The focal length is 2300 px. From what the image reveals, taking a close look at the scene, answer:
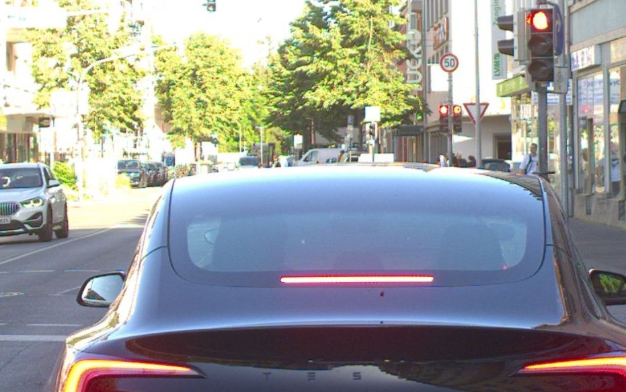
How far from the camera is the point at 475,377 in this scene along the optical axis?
18.8 feet

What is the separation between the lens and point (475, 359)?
5685mm

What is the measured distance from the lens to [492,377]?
18.8 feet

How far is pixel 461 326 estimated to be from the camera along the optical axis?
5.79m

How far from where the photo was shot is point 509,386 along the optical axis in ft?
18.9
